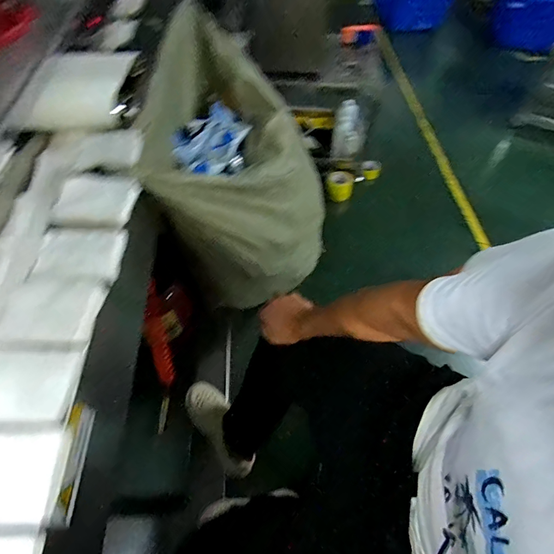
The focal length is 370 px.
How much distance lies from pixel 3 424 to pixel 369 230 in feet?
5.399

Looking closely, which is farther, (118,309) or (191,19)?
(118,309)

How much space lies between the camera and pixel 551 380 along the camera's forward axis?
0.229 m

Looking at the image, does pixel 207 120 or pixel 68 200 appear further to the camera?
pixel 207 120

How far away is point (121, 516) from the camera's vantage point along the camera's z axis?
938mm

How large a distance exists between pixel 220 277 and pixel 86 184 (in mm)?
653

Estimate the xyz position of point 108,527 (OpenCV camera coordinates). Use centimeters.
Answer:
(-41.4, 61.3, 90.9)

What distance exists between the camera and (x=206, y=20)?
3.409 ft

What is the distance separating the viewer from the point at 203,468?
110.0cm

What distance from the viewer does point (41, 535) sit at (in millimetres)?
310

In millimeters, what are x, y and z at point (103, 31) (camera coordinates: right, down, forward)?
(-436, -617, 931)

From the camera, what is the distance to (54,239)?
479 mm

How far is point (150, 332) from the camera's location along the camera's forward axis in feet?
3.811

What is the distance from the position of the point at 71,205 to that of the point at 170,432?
83.8 centimetres

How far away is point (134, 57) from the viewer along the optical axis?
2.538 ft

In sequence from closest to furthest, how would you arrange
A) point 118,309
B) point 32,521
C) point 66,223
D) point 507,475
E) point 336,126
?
point 507,475 → point 32,521 → point 66,223 → point 118,309 → point 336,126

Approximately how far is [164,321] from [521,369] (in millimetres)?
1067

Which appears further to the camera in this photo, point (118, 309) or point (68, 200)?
point (118, 309)

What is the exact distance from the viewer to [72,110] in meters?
0.662

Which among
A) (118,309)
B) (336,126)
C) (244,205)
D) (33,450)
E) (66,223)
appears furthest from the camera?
(336,126)

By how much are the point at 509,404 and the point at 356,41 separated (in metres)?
1.760

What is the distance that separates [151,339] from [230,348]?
0.825 feet

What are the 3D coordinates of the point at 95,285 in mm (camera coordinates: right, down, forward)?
(-211, 10, 431)
